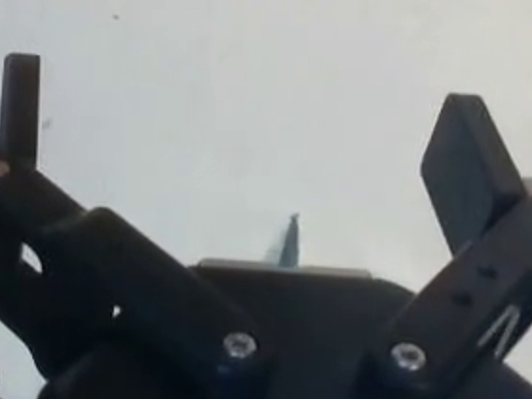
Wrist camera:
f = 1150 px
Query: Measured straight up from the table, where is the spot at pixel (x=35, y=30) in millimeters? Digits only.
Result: 0
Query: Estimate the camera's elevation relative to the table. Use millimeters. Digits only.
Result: 507
